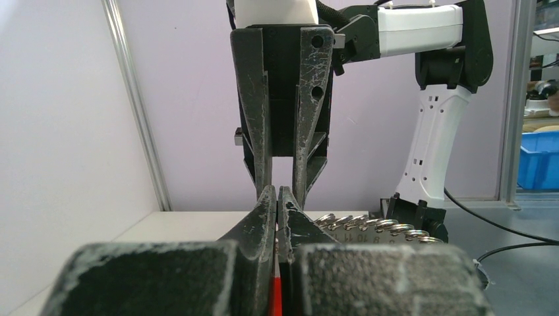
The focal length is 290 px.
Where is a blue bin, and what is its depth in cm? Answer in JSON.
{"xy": [538, 171], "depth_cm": 72.0}
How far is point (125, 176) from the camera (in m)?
0.863
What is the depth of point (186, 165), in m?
0.945
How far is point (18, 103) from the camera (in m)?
0.596
